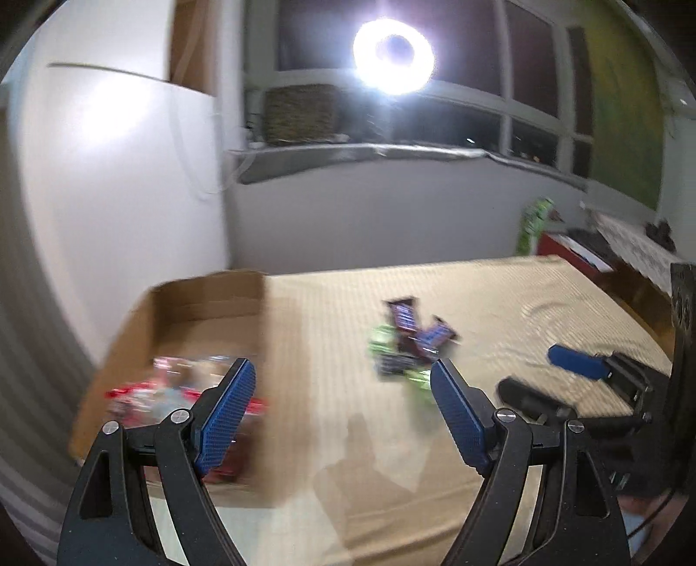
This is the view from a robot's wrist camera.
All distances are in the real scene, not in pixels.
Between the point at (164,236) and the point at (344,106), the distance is 121cm.
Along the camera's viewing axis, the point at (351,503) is 15cm out.
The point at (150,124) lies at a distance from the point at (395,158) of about 65cm.
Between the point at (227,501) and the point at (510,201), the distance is 111cm.
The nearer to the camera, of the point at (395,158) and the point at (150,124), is the point at (150,124).
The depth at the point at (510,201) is 83cm.
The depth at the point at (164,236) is 39cm.
